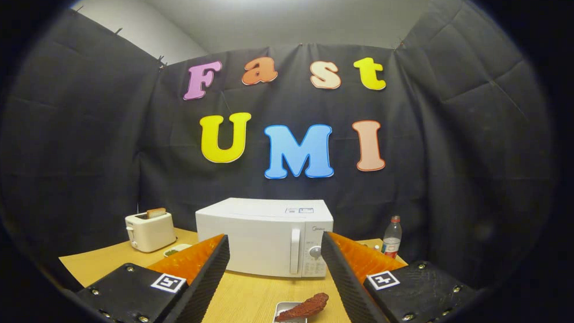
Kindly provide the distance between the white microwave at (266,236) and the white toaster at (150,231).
479 millimeters.
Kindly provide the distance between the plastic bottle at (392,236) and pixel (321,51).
1247 millimeters.
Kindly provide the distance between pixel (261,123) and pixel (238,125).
127 millimeters.
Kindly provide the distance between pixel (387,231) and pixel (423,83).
956 millimeters.
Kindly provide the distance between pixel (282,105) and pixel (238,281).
934 millimeters.
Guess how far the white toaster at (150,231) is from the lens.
543 millimeters.
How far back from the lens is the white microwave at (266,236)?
468 millimeters.
